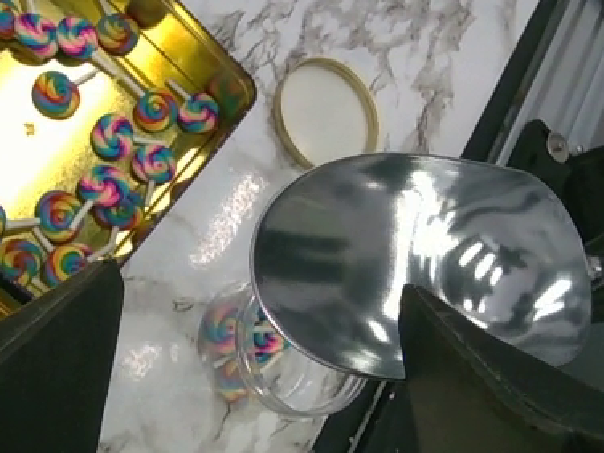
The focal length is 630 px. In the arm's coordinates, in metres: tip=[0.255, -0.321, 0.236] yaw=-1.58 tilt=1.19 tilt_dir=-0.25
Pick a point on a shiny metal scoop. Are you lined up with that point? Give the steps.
Shiny metal scoop: pixel (371, 224)
Where the gripper would land if lowered vertically: (63, 343)
Error right in the image ≈ 0.037 m
Error up in the image ≈ 0.023 m
Image right, in the arm's axes = (cos(yaw), sin(yaw)) = (cos(-1.58), sin(-1.58)) = (-0.009, -1.000)
Image up, in the arm's axes = (-sin(yaw), cos(yaw)) = (1.000, -0.009)
Move = error right × image right + error up × image up = 0.037 × (-0.009, -1.000) + 0.023 × (1.000, -0.009) = (0.023, -0.037) m
Goal = tip + move = (0.255, -0.321) + (0.023, -0.037) = (0.278, -0.358) m
Distance to move = √(0.023² + (-0.037)²) = 0.044 m
Lined up (within 0.02 m)? 0.044 ≥ 0.02, so no
